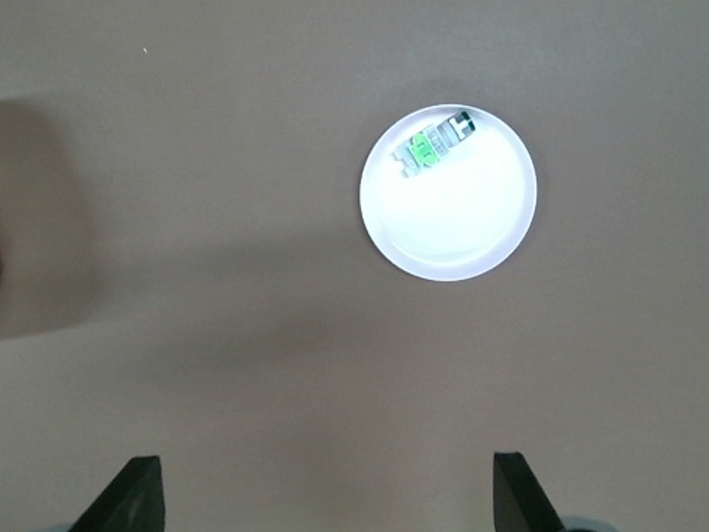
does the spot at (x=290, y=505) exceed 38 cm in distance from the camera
yes
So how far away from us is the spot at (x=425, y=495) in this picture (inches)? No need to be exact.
Somewhere near 27 in.
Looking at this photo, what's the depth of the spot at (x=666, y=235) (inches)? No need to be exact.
That's 23 in.
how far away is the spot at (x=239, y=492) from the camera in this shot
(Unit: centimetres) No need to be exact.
69 cm from the camera.
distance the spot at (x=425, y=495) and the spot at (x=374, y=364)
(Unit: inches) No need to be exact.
Straight line: 7 in.
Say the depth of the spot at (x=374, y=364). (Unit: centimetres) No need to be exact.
It's about 64 cm away.
